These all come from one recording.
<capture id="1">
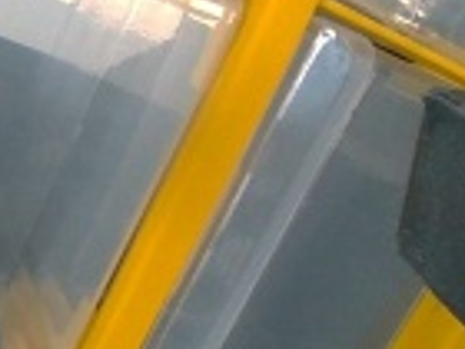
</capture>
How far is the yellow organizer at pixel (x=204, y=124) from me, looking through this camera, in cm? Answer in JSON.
{"result_cm": 16.5}
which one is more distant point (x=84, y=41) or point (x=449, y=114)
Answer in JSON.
{"result": "point (x=84, y=41)"}
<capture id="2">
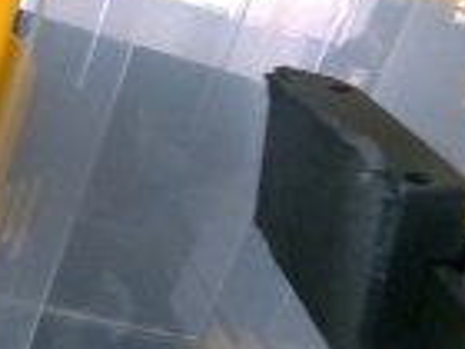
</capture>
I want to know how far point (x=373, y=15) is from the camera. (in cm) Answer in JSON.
{"result_cm": 12.1}
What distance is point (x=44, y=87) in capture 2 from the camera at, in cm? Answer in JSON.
{"result_cm": 10.1}
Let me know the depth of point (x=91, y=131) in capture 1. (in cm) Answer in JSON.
{"result_cm": 15.6}
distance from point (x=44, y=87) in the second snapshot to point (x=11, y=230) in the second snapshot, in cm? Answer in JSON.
{"result_cm": 2.2}
